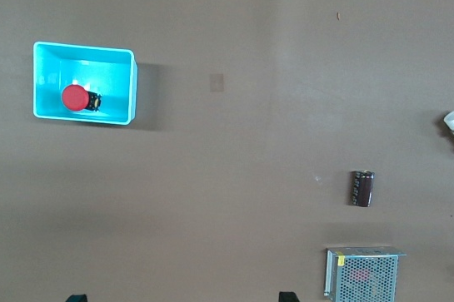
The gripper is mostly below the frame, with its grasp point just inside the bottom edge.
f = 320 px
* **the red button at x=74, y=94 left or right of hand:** left
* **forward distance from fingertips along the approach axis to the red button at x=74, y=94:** 31.4 centimeters
